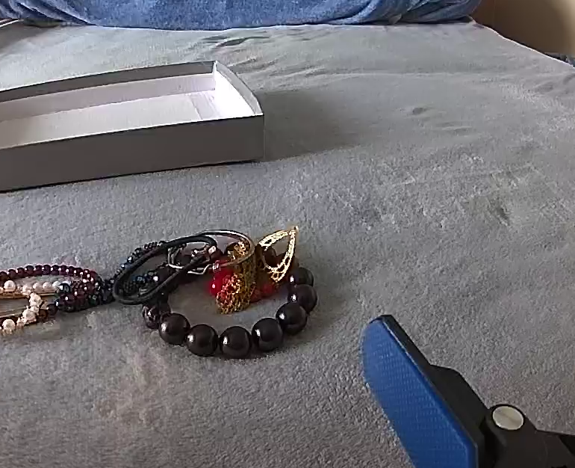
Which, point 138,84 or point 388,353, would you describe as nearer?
point 388,353

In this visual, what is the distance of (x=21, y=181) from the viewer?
30.9 centimetres

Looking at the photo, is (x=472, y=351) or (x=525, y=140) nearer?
(x=472, y=351)

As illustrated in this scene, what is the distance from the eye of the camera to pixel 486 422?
7.8 cm

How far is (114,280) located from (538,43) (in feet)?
5.87

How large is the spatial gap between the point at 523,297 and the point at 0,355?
274 millimetres

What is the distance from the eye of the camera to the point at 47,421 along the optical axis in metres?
0.16

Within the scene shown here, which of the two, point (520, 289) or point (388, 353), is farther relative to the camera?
point (520, 289)

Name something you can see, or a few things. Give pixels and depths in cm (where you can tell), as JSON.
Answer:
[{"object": "black bead bracelet", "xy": [231, 320]}, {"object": "gold filigree charm", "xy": [265, 271], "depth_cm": 24.0}, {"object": "tray", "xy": [97, 159], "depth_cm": 32.0}]

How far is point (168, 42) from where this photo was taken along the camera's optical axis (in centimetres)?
76.5

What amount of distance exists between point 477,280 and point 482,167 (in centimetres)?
16.0

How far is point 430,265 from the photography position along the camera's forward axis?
0.854ft

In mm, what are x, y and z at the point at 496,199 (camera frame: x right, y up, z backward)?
(163, 23, -329)

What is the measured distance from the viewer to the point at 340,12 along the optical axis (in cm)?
99.0

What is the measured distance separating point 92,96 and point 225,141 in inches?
8.62

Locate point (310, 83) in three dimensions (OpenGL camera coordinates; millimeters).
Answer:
(33, 185, -556)

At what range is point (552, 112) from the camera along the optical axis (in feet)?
1.65

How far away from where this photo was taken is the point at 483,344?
20.5cm
